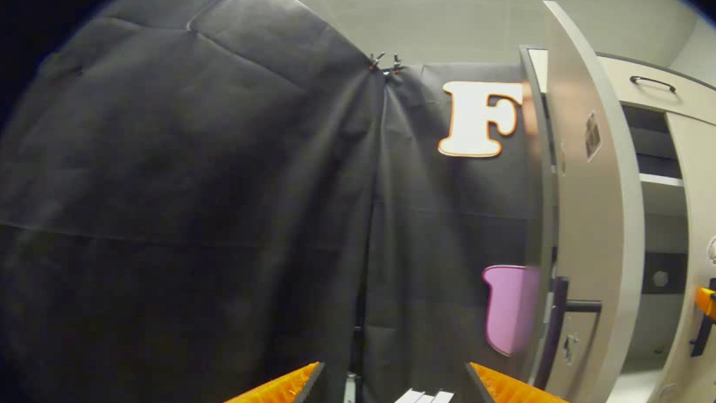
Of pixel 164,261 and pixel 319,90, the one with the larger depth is pixel 319,90.
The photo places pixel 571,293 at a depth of 20.5 centimetres.
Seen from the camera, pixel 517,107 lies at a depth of 67.7 centimetres.
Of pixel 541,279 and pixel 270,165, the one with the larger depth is pixel 270,165.
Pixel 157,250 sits 33.5 centimetres from the camera.
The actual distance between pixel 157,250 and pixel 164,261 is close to 2.3 centimetres.
